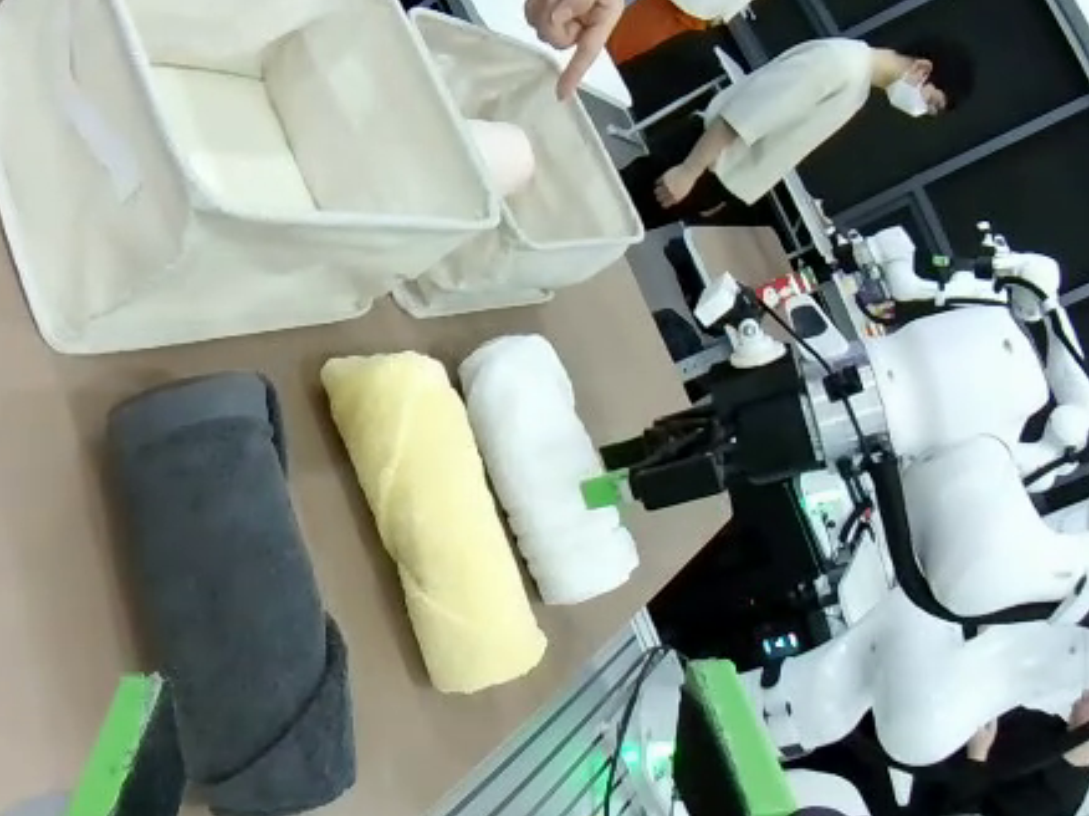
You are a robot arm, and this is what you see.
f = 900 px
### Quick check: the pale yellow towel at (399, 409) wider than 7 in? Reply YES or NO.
NO

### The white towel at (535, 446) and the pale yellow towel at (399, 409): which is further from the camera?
white towel

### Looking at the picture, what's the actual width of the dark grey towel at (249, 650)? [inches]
3.3

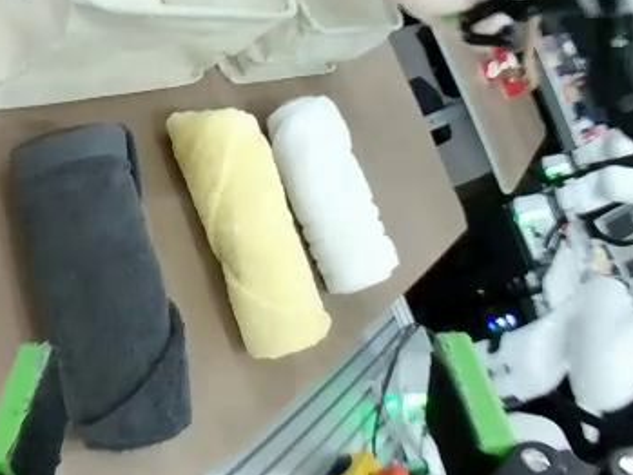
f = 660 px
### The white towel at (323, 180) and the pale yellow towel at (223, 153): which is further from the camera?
white towel

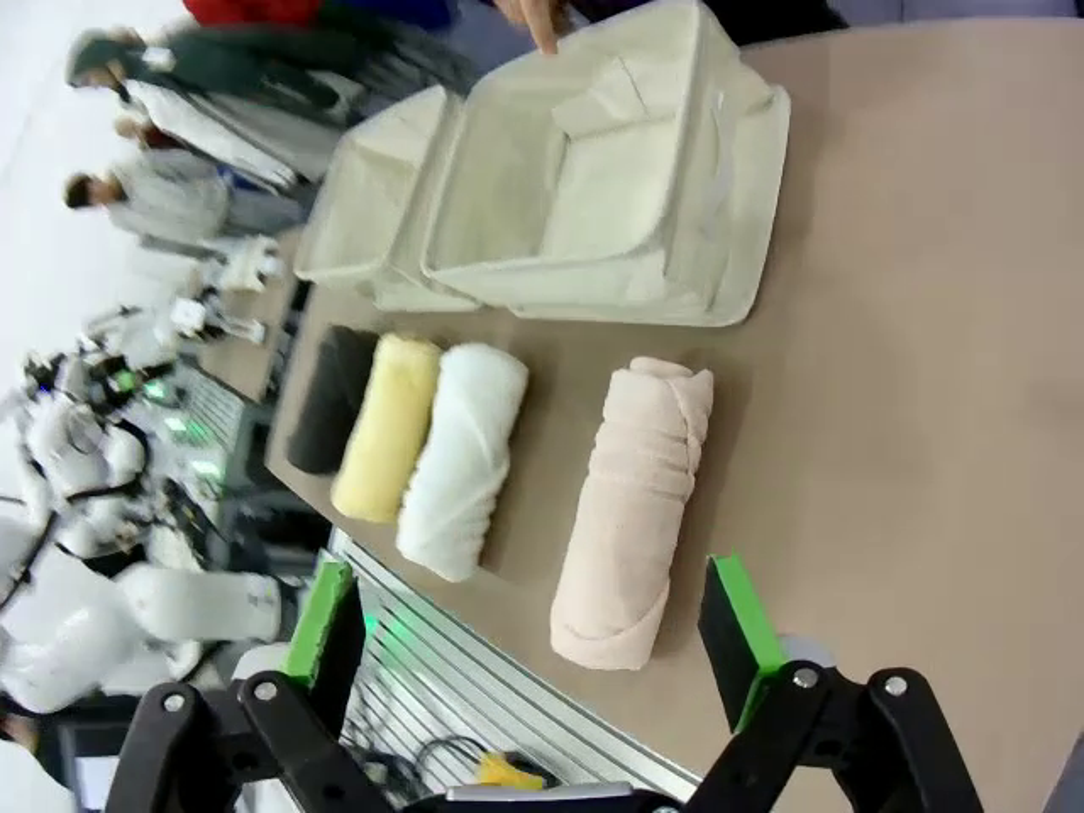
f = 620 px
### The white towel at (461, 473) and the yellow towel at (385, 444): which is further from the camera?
yellow towel

